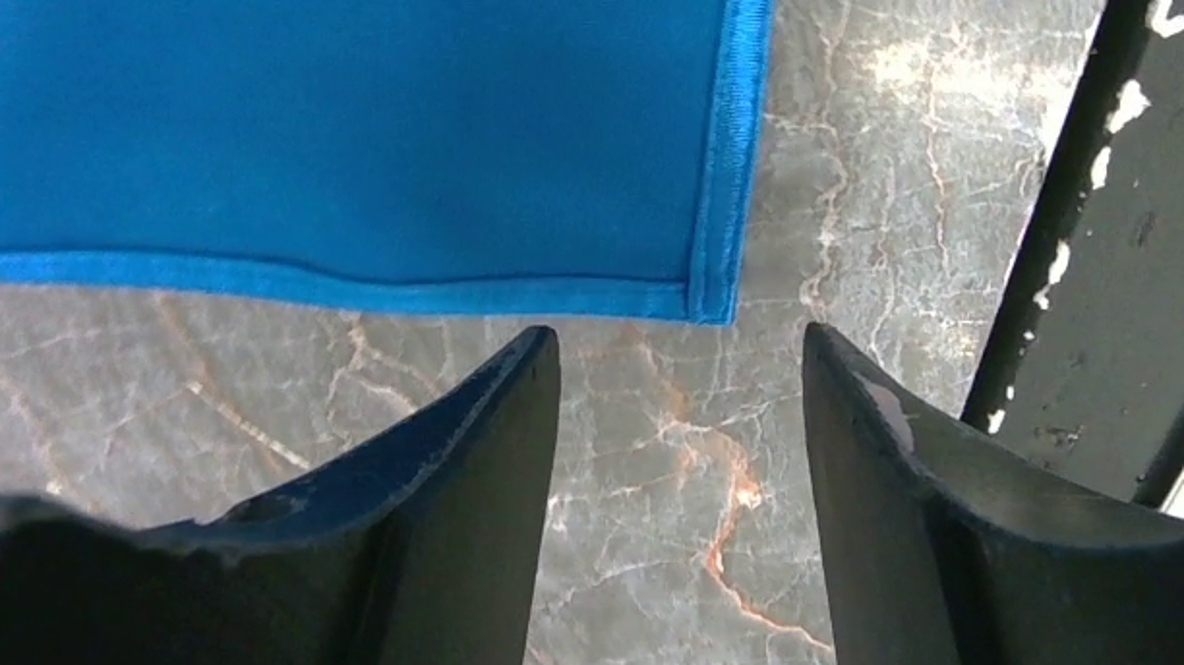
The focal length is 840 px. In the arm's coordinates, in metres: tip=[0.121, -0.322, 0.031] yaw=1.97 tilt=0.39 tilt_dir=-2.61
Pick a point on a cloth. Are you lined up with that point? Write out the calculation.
Cloth: at (314, 29)
Going straight down, the gripper lands at: (682, 289)
Error right in the image ≈ -0.062 m
Error up in the image ≈ 0.051 m
Image right, in the arm's axes = (cos(yaw), sin(yaw)) = (cos(1.97), sin(1.97)) = (-0.389, 0.921)
Image up, in the arm's axes = (-sin(yaw), cos(yaw)) = (-0.921, -0.389)
Move = error right × image right + error up × image up = -0.062 × (-0.389, 0.921) + 0.051 × (-0.921, -0.389) = (-0.023, -0.077) m
Target = tip + move = (0.121, -0.322) + (-0.023, -0.077) = (0.098, -0.399) m
Distance to move = √((-0.023)² + (-0.077)²) = 0.080 m
Lined up (within 0.02 m)? 0.080 ≥ 0.02, so no
